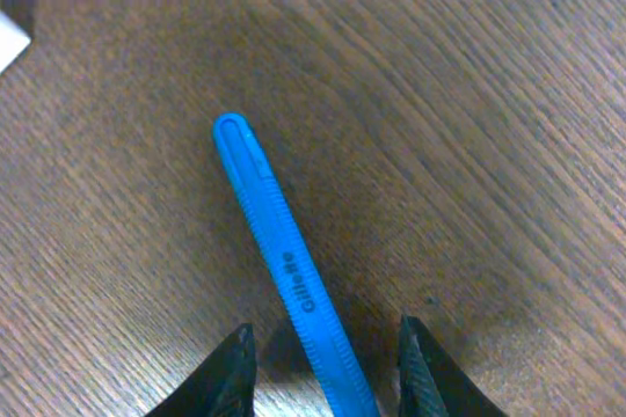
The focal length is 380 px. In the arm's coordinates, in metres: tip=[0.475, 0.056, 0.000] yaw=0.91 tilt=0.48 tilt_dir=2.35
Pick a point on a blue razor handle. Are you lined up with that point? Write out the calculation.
Blue razor handle: pixel (282, 248)
Going straight down, the gripper lands at: (311, 345)
Error right in the image ≈ -0.008 m
Error up in the image ≈ 0.024 m
Image right, in the arm's axes = (cos(yaw), sin(yaw)) = (cos(0.91), sin(0.91)) = (0.614, 0.790)
Image up, in the arm's axes = (-sin(yaw), cos(yaw)) = (-0.790, 0.614)
Move = error right × image right + error up × image up = -0.008 × (0.614, 0.790) + 0.024 × (-0.790, 0.614) = (-0.024, 0.008) m
Goal = tip + move = (0.475, 0.056) + (-0.024, 0.008) = (0.451, 0.064) m
Length of the move = √((-0.024)² + 0.008²) = 0.025 m
Lined up (within 0.02 m)? 0.025 ≥ 0.02, so no
